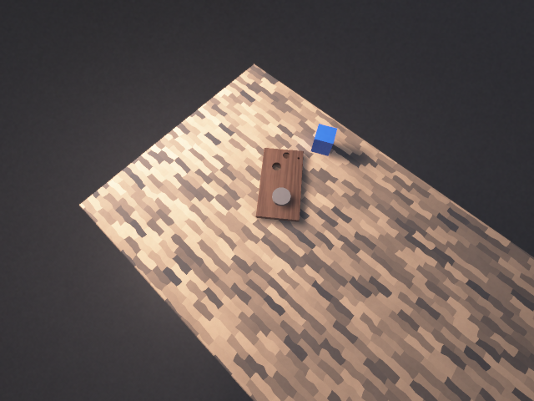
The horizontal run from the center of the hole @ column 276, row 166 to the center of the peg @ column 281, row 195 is 7.7 centimeters.
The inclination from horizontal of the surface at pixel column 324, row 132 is 0 degrees.
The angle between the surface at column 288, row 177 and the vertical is 90 degrees.
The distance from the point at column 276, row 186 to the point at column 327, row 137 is 15.7 centimeters.
